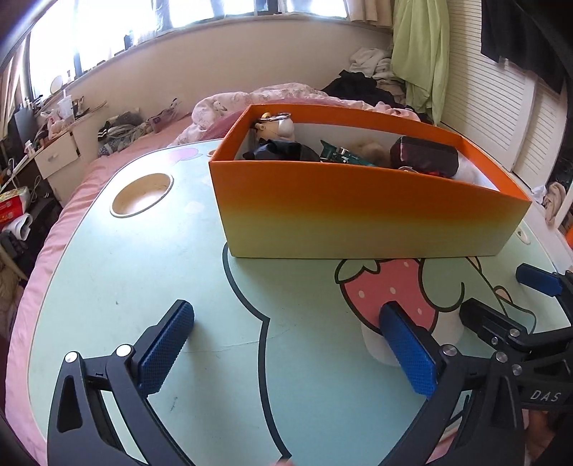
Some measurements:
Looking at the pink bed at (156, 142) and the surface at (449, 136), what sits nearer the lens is the surface at (449, 136).
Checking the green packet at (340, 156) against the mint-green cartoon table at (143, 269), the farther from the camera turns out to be the green packet.
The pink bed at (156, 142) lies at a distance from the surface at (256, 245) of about 38.7in.
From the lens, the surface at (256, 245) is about 5.3in away.
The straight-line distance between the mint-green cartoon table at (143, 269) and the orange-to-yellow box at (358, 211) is 5.9in.
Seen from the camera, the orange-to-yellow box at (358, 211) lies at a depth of 4.4in.
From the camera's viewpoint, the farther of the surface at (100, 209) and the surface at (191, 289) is the surface at (100, 209).
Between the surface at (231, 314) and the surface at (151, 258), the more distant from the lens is the surface at (151, 258).
